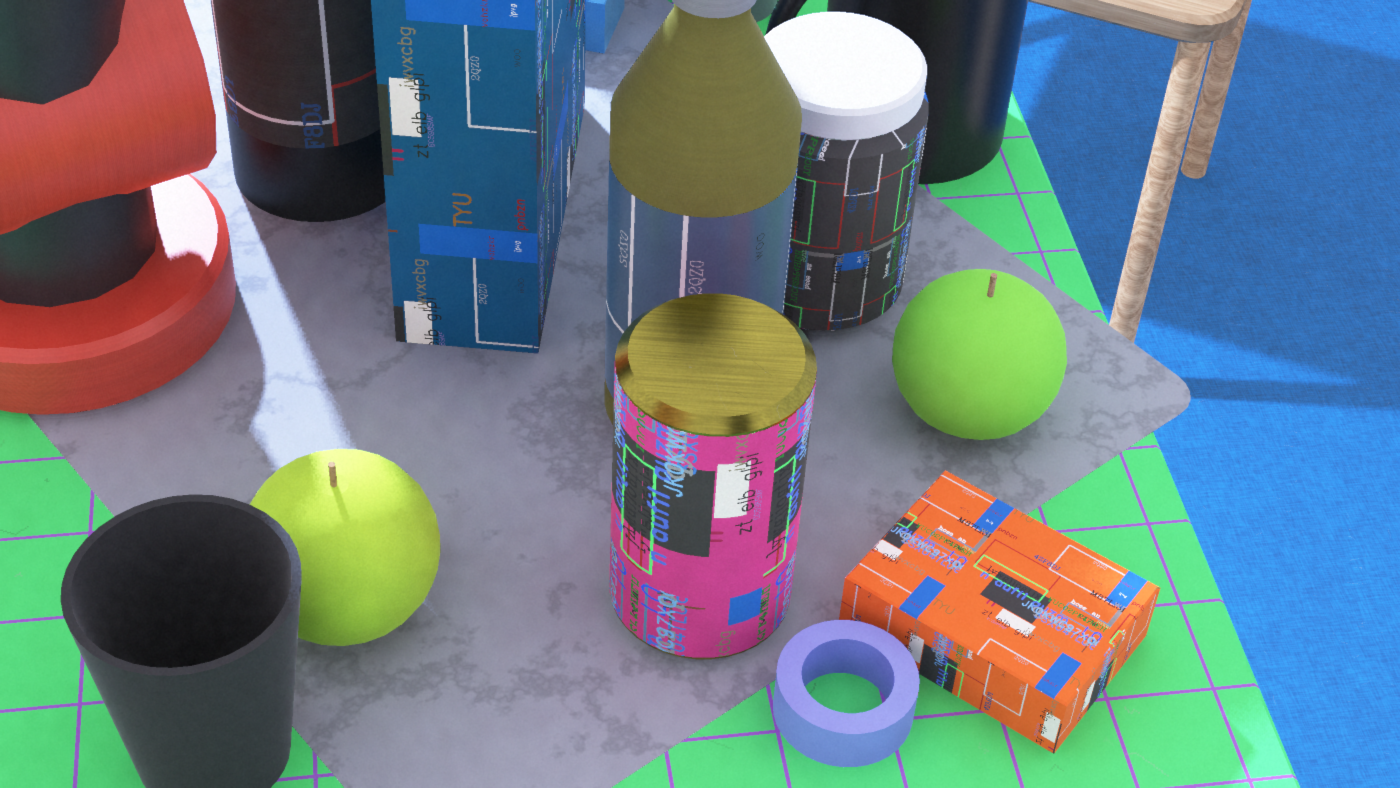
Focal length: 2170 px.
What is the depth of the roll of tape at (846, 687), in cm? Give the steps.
True size ≈ 5.2 cm
Endpoints: (835, 765), (856, 621)
Size in the image = sqrt((856 - 835)^2 + (765 - 621)^2) = 146 px
Distance from the camera = focal length * true size / size in the image = 2170 * 5.2 / 146 = 77.3 cm
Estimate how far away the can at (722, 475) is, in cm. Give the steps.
True size ≈ 6.4 cm
Endpoints: (612, 473), (804, 478)
Size in the image = sqrt((804 - 612)^2 + (478 - 473)^2) = 192 px
Distance from the camera = focal length * true size / size in the image = 2170 * 6.4 / 192 = 72.3 cm
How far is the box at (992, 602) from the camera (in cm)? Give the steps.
True size ≈ 9.4 cm
Endpoints: (882, 537), (1114, 675)
Size in the image = sqrt((1114 - 882)^2 + (675 - 537)^2) = 270 px
Distance from the camera = focal length * true size / size in the image = 2170 * 9.4 / 270 = 75.5 cm
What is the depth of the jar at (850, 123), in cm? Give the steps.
True size ≈ 12.6 cm
Endpoints: (843, 13), (863, 323)
Size in the image = sqrt((863 - 843)^2 + (323 - 13)^2) = 311 px
Distance from the camera = focal length * true size / size in the image = 2170 * 12.6 / 311 = 87.9 cm
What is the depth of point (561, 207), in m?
0.922
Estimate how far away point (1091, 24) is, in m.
2.665
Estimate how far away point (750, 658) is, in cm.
77.2
